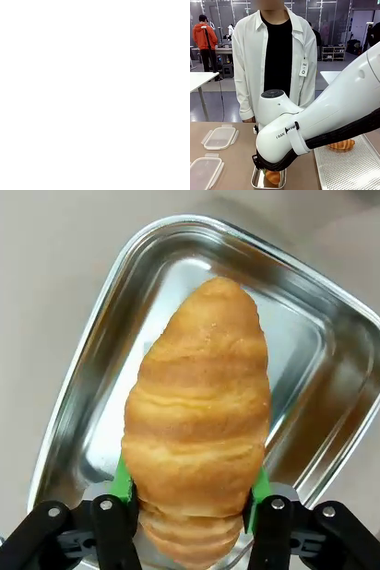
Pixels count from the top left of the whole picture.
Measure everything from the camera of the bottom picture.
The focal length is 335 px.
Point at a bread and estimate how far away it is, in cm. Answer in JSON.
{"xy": [197, 405], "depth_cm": 10.4}
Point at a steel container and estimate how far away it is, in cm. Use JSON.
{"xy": [320, 344], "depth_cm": 17.7}
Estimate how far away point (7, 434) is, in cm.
19.9
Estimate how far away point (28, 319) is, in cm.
17.8
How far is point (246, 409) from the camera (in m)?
0.106
